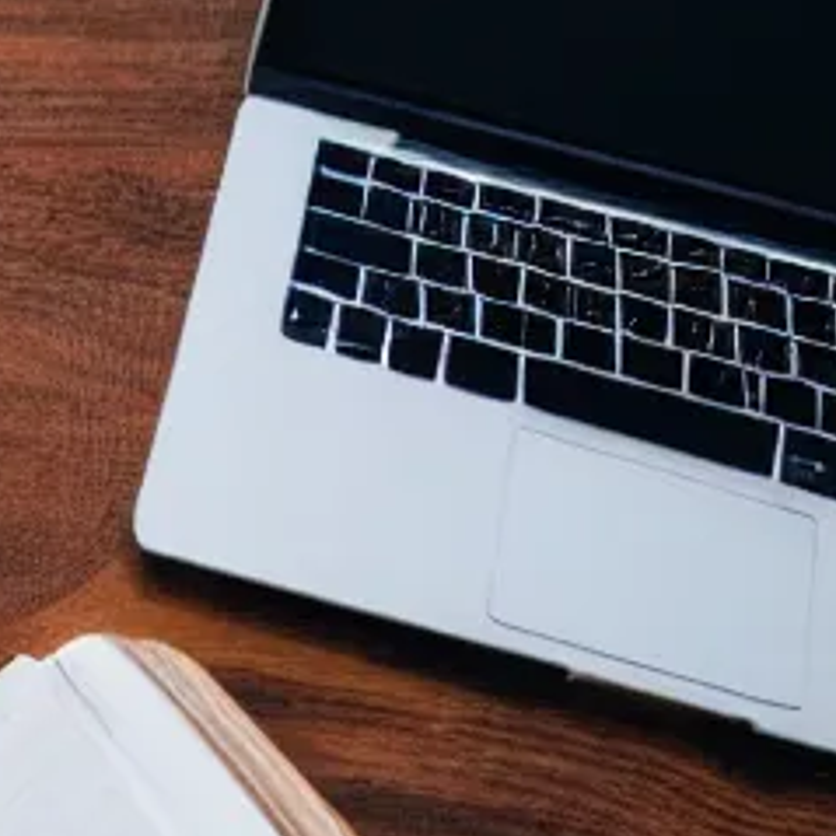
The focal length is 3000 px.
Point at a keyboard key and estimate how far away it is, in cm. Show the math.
Pixel: (652, 418)
Edges: (526, 379), (774, 452)
Size in the image = √((774 − 526)² + (452 − 379)²) = 259 px
True size ≈ 8.6 cm
Distance from the camera = focal length × true size / size in the image = 3000 × 8.6 / 259 = 99.6 cm
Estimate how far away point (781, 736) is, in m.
0.971
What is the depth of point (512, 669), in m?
0.977
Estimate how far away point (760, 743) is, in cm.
98.0
